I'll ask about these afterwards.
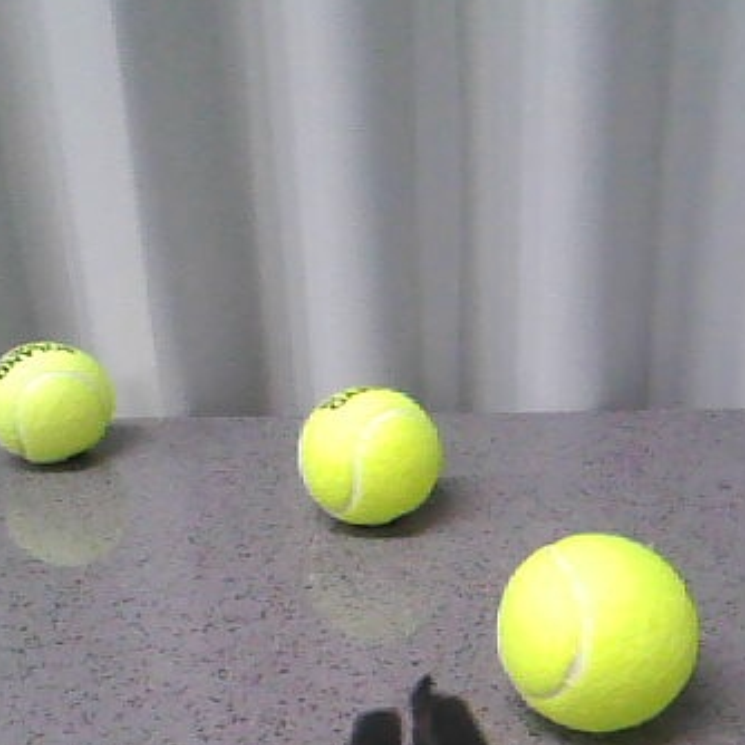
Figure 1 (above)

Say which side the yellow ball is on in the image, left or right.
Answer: right
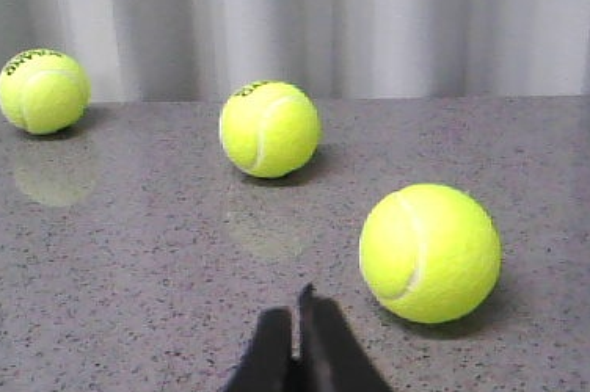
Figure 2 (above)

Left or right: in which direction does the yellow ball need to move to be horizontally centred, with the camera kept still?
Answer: left
